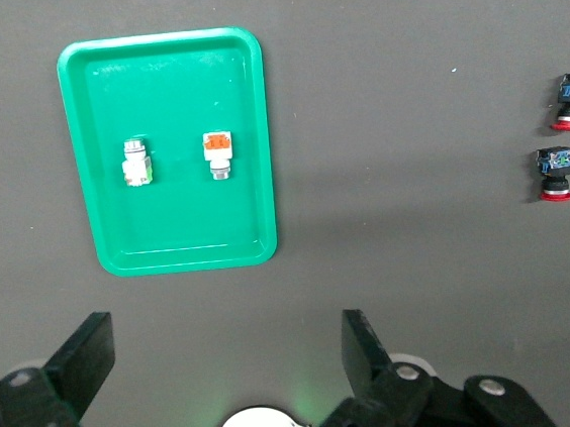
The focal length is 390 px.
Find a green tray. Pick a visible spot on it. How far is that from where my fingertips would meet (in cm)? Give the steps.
Where the fingertips would meet: pixel (229, 336), depth ≈ 16.4 cm
Green tray: pixel (166, 89), depth ≈ 53.6 cm
Ahead = object depth - fingertip depth = 53.6 - 16.4 = 37.2 cm
Right of the fingertips ≈ -10.9 cm
Down from the fingertips ≈ -19.9 cm
Distance = sqrt(ahead^2 + right^2 + down^2) = sqrt(37.2^2 + (-10.9)^2 + (-19.9)^2) = 43.6 cm
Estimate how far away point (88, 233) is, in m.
0.59
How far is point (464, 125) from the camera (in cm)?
55.9
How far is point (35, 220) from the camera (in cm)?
58.5
